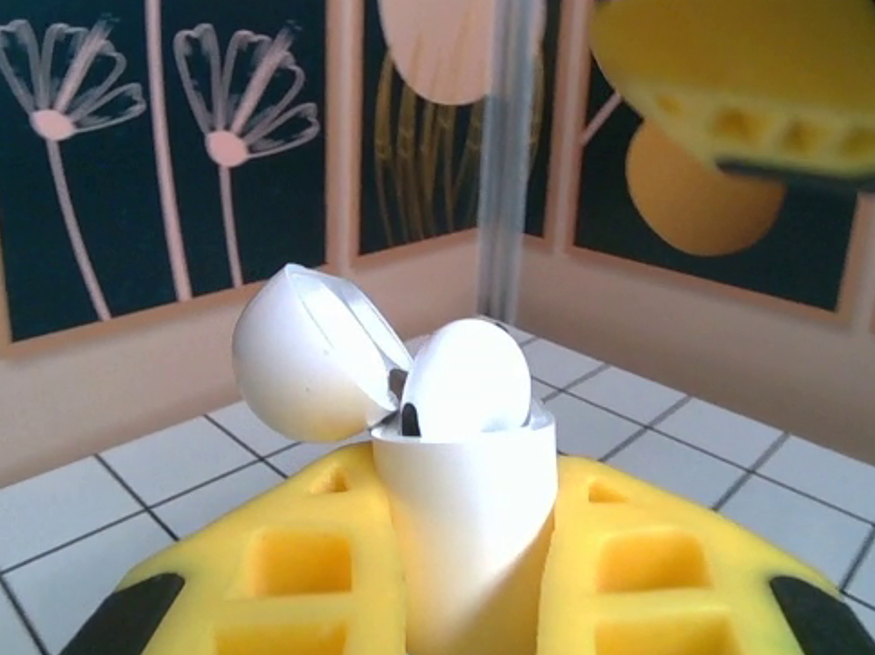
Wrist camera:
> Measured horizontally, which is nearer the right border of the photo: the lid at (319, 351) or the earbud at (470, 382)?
the earbud
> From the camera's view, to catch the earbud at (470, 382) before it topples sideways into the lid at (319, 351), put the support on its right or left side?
left
